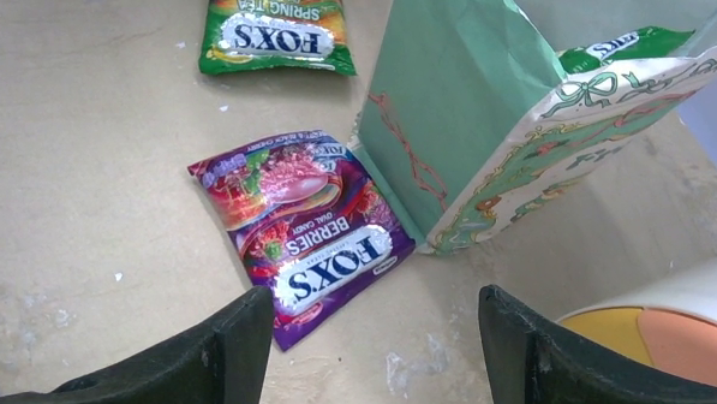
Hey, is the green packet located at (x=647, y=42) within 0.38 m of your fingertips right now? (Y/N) Y
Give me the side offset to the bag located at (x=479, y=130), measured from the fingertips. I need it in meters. 0.053 right
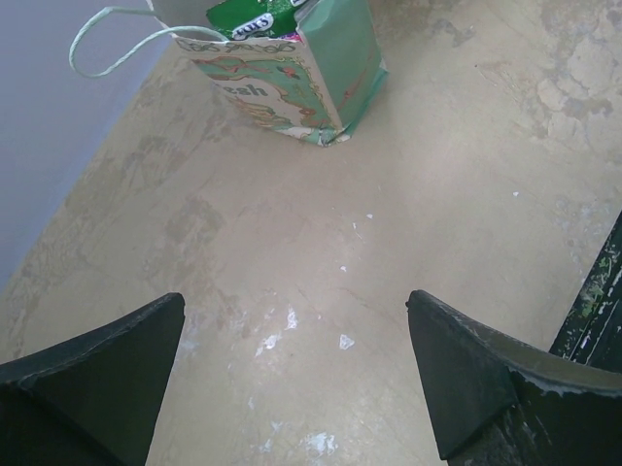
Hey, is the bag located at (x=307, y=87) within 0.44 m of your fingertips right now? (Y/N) Y
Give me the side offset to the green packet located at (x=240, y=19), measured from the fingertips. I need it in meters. 0.061 left
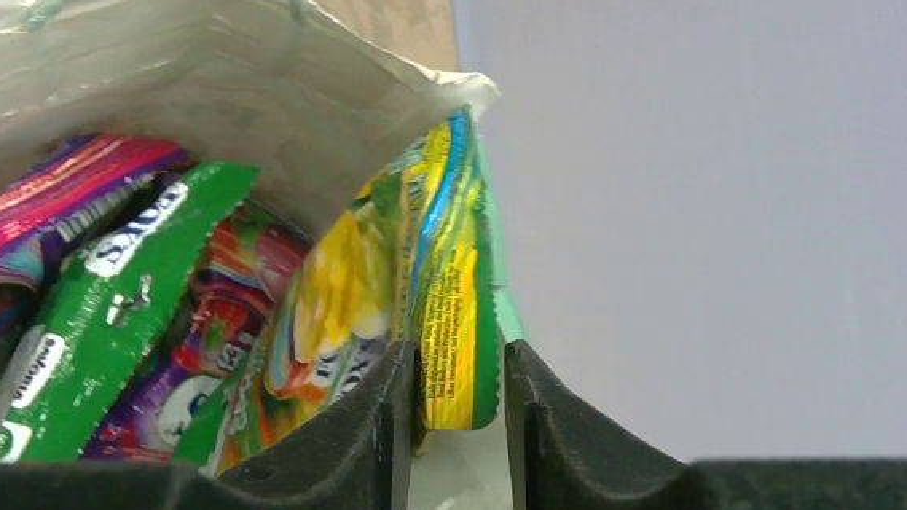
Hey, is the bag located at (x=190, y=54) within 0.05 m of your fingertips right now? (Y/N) N
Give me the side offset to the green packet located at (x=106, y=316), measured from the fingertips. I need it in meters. 0.106 left
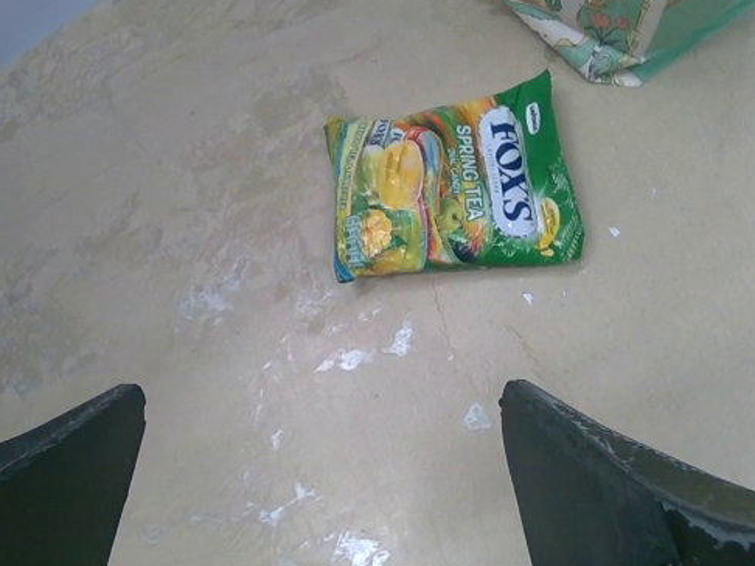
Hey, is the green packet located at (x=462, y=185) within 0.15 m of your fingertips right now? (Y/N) N
